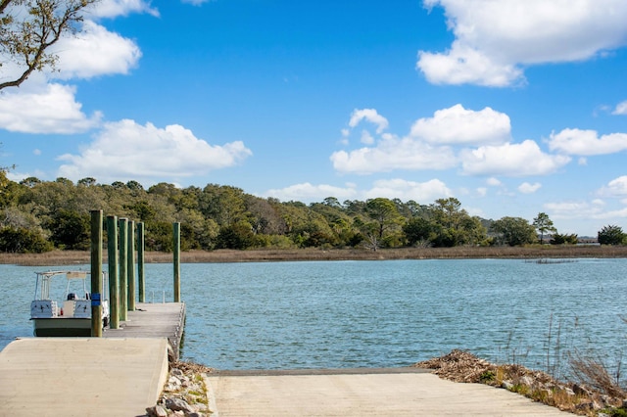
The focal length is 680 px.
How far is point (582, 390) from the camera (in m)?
10.61
